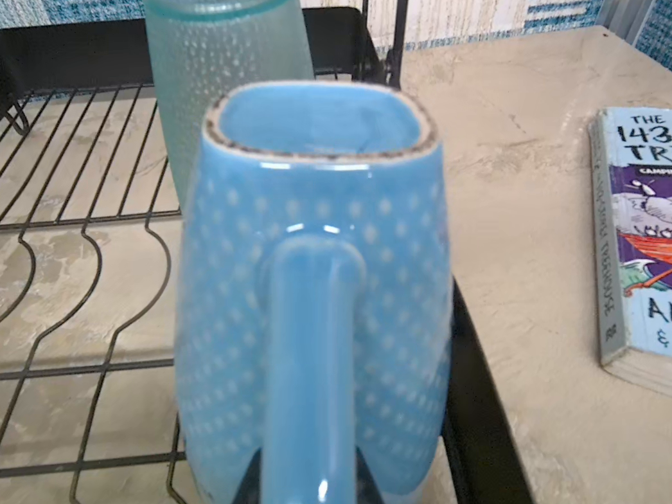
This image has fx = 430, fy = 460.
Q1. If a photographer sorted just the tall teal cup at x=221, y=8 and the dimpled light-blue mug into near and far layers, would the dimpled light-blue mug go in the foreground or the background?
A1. the foreground

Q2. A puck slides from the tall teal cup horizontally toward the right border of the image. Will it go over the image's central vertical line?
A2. yes

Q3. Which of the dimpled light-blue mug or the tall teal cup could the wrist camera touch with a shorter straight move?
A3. the dimpled light-blue mug

